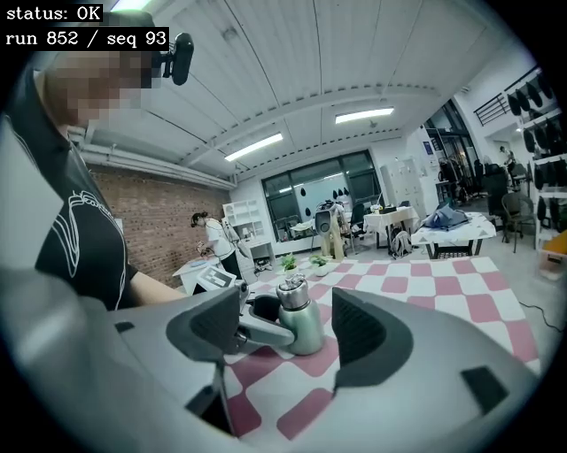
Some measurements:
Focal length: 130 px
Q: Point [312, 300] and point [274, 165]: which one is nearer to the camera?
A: point [312, 300]
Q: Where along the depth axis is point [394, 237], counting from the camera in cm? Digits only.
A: 192
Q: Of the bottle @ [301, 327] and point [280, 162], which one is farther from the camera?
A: point [280, 162]
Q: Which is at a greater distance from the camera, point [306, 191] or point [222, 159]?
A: point [306, 191]
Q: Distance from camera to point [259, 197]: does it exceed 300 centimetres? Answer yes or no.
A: Yes.
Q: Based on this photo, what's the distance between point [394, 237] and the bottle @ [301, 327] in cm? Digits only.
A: 259
